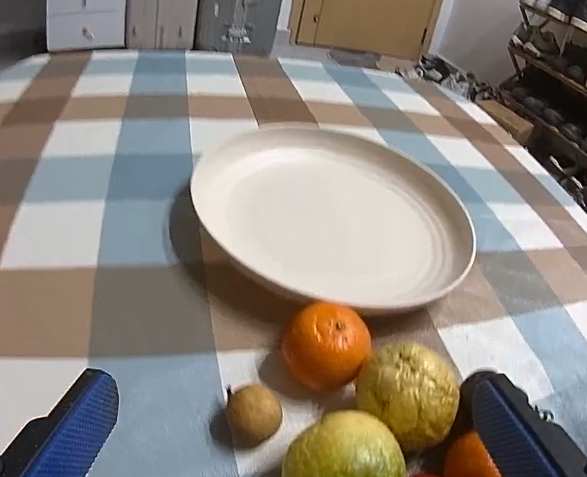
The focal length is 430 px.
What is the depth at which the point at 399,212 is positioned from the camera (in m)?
0.375

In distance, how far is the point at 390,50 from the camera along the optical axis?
275.3cm

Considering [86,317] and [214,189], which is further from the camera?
[214,189]

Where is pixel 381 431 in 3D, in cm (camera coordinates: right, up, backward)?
(3.8, -8.4, -16.9)

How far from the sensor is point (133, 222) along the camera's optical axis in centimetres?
30.9

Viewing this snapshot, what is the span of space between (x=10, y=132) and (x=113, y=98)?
13.4cm

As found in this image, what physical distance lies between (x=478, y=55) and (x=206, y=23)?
173.2 cm

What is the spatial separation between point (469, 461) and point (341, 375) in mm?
81

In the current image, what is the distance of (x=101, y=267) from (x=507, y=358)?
29.4 centimetres

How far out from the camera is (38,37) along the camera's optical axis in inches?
70.68

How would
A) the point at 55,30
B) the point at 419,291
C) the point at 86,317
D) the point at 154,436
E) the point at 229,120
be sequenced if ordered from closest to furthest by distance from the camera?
the point at 154,436 < the point at 86,317 < the point at 419,291 < the point at 229,120 < the point at 55,30

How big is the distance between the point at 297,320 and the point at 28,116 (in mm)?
399

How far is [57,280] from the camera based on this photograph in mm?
254

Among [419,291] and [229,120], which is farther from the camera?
[229,120]

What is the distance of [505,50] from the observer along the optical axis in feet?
7.128

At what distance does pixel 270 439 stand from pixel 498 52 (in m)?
2.716

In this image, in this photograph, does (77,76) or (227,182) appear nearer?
(227,182)

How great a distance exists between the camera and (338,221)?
352mm

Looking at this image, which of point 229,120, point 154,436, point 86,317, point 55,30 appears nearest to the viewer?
point 154,436

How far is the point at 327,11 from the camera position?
2478mm

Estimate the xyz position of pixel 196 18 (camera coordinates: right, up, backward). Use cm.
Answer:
(-46.2, 105.3, -180.7)

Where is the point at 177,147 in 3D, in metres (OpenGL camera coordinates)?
(-0.114, 0.090, -0.402)

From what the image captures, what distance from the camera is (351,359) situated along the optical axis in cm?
21.3
